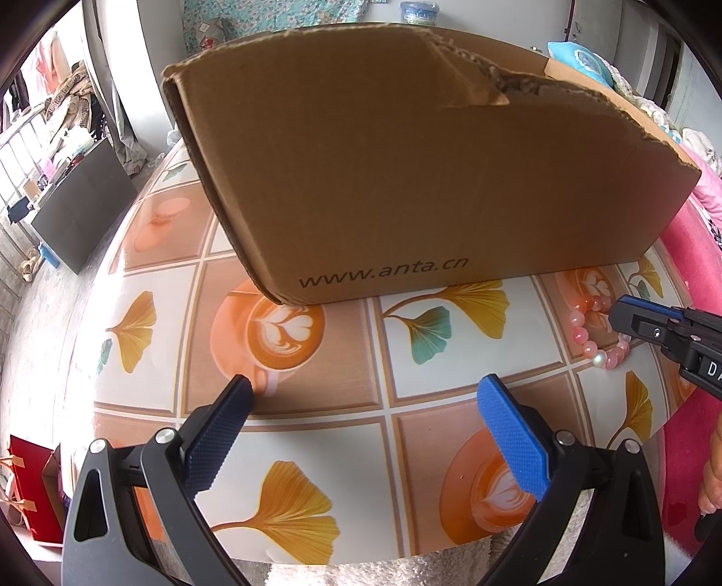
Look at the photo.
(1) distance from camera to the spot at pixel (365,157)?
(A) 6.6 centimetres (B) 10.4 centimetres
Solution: (A) 6.6 centimetres
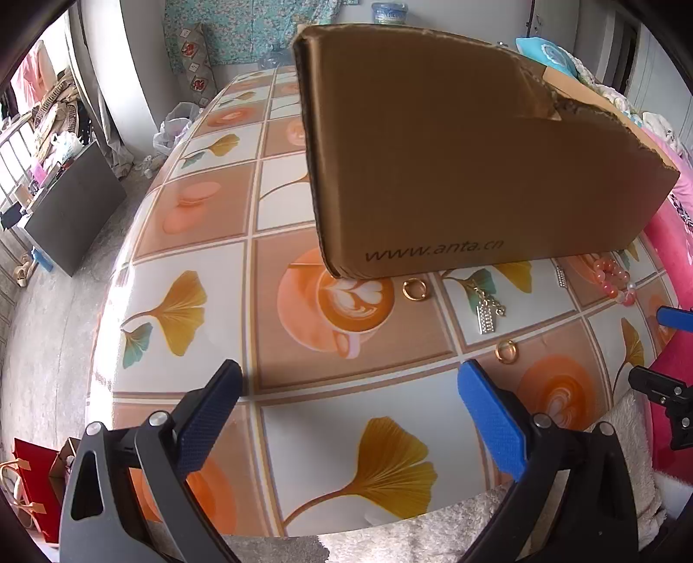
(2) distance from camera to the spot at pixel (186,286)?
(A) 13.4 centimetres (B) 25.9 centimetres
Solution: (A) 13.4 centimetres
